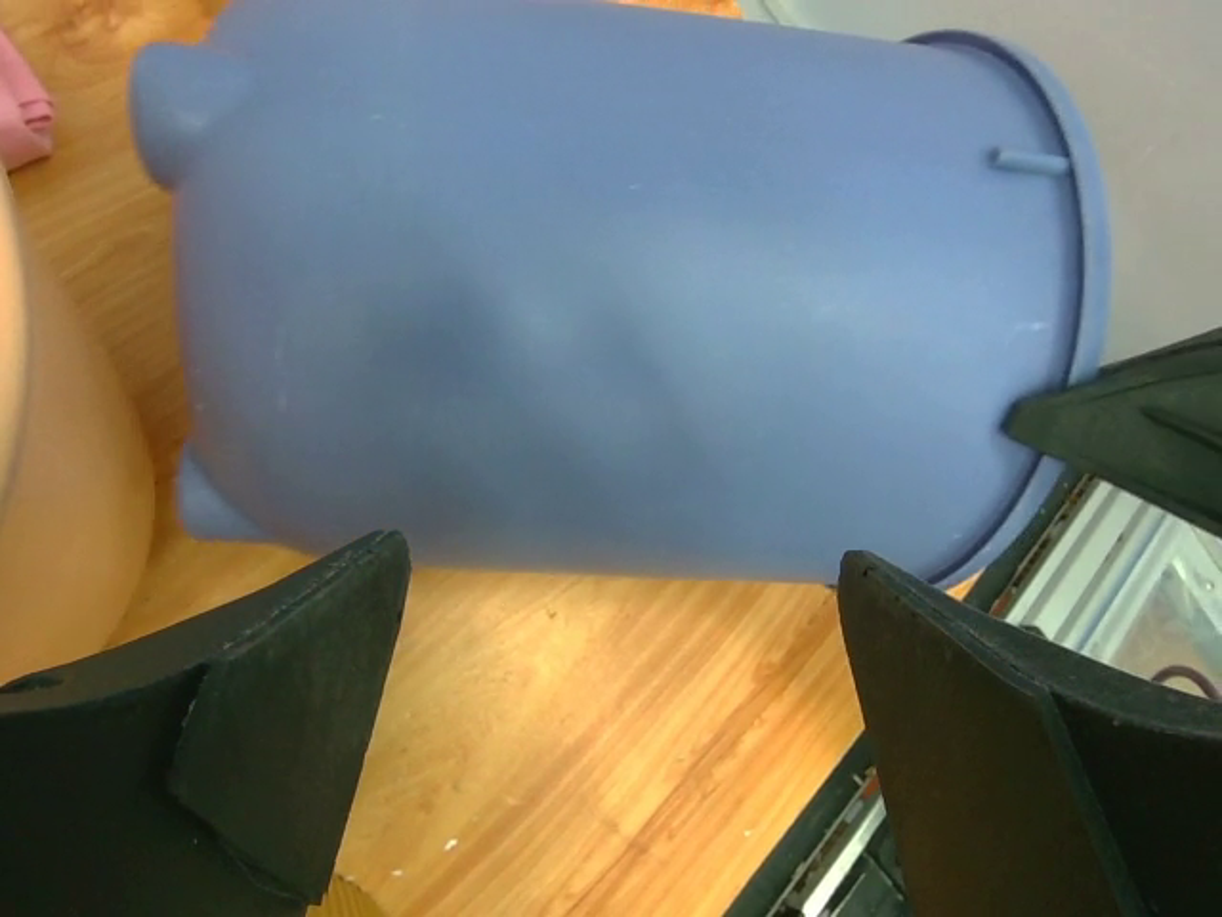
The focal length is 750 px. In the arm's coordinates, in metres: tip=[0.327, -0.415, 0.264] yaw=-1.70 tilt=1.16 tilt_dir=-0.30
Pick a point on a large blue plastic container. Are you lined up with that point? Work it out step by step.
Large blue plastic container: at (558, 285)
Spot straight below the gripper: (439, 611)
Error right in the image ≈ -0.007 m, ignoring height (the point only appears right of the landing spot because of the viewpoint)
Error up in the image ≈ 0.075 m
Image right, in the arm's axes = (cos(yaw), sin(yaw)) = (cos(-1.70), sin(-1.70)) = (-0.129, -0.992)
Image up, in the arm's axes = (-sin(yaw), cos(yaw)) = (0.992, -0.129)
Move = error right × image right + error up × image up = -0.007 × (-0.129, -0.992) + 0.075 × (0.992, -0.129) = (0.075, -0.003) m
New position = tip + move = (0.327, -0.415) + (0.075, -0.003) = (0.402, -0.418) m
Distance to move = √(0.075² + (-0.003)²) = 0.075 m
Lined up (within 0.02 m)? 0.075 ≥ 0.02, so no
